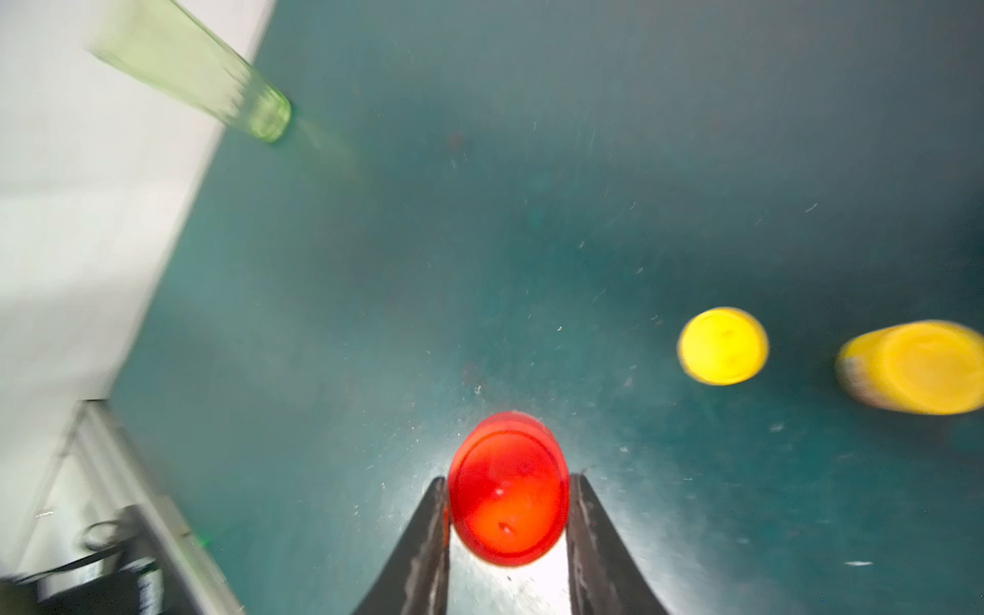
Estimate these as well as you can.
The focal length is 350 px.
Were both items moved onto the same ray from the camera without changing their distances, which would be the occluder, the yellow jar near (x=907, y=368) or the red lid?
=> the red lid
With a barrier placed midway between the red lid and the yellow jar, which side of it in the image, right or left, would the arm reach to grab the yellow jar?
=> right
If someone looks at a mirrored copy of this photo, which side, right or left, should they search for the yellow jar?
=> left
